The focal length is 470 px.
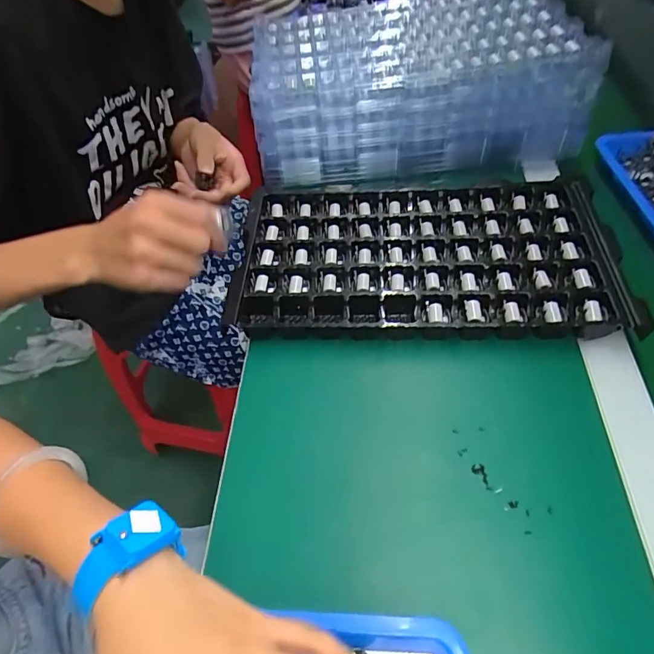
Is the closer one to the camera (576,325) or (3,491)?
(3,491)

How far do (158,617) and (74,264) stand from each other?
302mm

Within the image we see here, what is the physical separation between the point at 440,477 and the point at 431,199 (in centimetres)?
30.2

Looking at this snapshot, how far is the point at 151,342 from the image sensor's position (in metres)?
0.687

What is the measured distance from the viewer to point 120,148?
0.591m

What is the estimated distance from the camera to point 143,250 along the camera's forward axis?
381 millimetres

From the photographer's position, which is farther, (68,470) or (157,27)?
(157,27)

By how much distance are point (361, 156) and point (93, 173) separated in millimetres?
321

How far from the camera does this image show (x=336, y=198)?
52.9 cm

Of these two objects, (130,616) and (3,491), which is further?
(3,491)

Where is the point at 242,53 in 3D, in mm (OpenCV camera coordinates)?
(-202, -653, 1152)

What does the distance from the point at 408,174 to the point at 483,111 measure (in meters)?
0.101

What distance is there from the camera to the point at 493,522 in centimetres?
32.7

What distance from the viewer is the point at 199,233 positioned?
394 mm

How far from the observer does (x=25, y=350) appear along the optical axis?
132.9cm

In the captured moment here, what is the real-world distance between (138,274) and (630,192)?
527 millimetres

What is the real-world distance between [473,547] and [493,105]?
452 millimetres

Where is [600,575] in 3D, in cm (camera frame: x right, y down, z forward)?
(17.4, 15.9, 29.6)

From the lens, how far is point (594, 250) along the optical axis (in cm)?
44.5

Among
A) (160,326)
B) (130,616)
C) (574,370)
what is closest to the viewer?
(130,616)

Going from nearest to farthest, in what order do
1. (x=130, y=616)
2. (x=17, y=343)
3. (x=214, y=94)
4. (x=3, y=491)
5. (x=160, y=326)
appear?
1. (x=130, y=616)
2. (x=3, y=491)
3. (x=160, y=326)
4. (x=214, y=94)
5. (x=17, y=343)

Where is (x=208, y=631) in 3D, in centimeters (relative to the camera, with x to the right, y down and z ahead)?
(-5.9, 15.1, 22.7)

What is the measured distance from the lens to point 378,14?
0.598 meters
